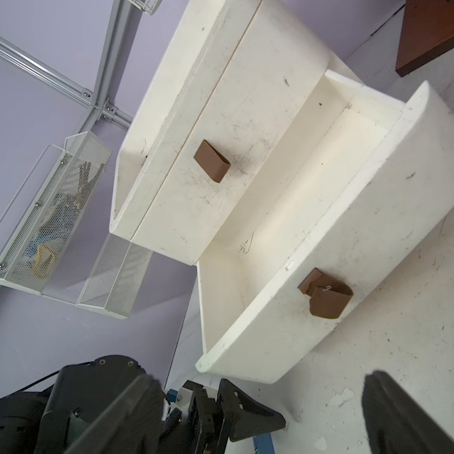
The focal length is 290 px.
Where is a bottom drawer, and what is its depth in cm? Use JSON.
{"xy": [360, 182], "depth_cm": 18.5}
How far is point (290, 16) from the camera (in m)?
0.248
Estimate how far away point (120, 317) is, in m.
0.637
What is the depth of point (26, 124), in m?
0.695
